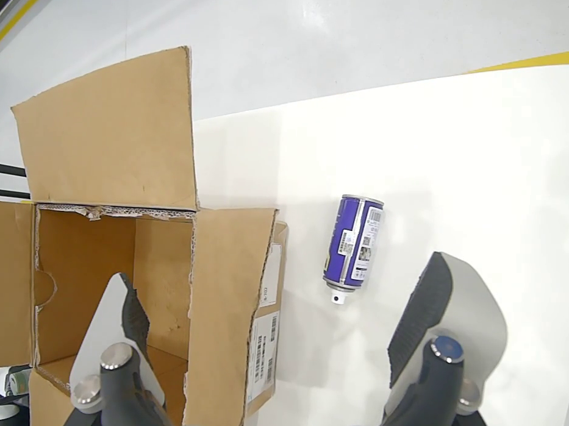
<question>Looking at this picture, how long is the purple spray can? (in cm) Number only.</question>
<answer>11.7</answer>
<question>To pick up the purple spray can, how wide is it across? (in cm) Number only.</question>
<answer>4.5</answer>
